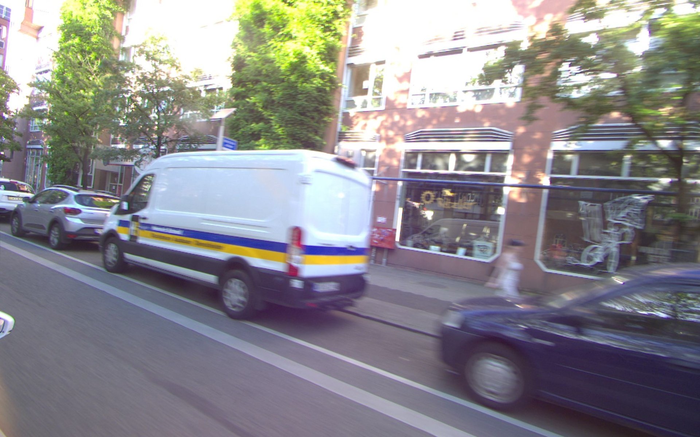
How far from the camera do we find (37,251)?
8.75 m

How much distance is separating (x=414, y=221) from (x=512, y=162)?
784 centimetres

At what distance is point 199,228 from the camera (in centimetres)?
569

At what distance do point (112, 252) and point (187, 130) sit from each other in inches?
507

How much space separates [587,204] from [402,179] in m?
5.64

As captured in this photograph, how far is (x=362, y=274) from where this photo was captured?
5.91 metres

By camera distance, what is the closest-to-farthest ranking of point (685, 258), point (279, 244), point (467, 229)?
point (279, 244), point (685, 258), point (467, 229)

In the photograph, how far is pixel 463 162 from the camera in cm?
1520

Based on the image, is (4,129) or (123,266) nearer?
(123,266)

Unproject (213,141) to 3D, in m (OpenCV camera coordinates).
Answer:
(-7.71, -4.65, 20.00)

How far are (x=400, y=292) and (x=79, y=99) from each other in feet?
75.3

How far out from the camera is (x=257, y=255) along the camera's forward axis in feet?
16.4

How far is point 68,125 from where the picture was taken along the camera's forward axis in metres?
21.2

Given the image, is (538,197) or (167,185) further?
(538,197)

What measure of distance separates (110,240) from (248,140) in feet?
28.6

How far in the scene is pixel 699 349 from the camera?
271 centimetres

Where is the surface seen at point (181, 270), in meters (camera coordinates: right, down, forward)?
(-2.80, 0.67, 5.93)

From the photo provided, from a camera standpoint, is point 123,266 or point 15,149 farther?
point 15,149

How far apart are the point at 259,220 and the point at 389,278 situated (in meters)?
6.64

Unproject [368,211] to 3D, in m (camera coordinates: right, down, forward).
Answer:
(0.28, -0.27, 6.07)

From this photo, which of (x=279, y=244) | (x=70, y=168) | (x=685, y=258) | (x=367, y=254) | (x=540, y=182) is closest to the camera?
(x=279, y=244)

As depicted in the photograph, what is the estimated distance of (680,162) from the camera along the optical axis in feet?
24.7

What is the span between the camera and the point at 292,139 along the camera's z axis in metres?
14.0
